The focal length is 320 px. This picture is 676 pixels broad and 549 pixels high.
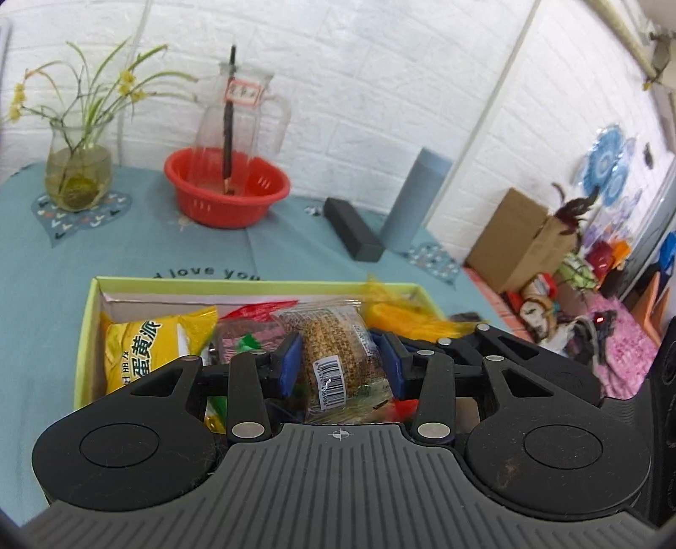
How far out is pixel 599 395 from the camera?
10.1cm

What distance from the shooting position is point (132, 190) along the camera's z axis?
39.0 cm

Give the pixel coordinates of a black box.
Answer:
(353, 235)

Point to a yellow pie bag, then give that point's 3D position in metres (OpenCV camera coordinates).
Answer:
[143,346], at (-0.111, 0.046, 0.145)

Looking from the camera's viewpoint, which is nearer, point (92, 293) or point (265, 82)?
point (92, 293)

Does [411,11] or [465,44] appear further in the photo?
[465,44]

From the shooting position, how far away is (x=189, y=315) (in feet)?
0.608

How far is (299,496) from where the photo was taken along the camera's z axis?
0.043 metres

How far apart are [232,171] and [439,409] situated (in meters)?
0.449

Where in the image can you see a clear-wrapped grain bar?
(334, 359)

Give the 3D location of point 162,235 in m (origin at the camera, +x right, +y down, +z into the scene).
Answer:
(-0.231, -0.037, 0.349)

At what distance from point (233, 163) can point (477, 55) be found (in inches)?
20.15

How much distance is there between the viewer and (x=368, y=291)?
26.1 centimetres

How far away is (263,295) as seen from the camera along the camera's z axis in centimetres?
22.5

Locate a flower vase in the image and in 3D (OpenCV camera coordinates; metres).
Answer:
(80, 178), at (-0.344, -0.113, 0.290)

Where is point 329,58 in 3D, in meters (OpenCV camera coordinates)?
(-0.025, -0.339, 0.436)

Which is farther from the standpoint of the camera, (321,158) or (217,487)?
(321,158)

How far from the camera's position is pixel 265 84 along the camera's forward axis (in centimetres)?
36.4

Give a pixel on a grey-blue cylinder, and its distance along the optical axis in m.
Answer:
(416, 199), 0.505 m

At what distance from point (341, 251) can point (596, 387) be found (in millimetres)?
405

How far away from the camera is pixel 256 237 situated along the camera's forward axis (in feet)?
1.382

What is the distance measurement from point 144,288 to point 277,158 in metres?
0.406

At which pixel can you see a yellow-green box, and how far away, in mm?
(86, 334), 128 mm
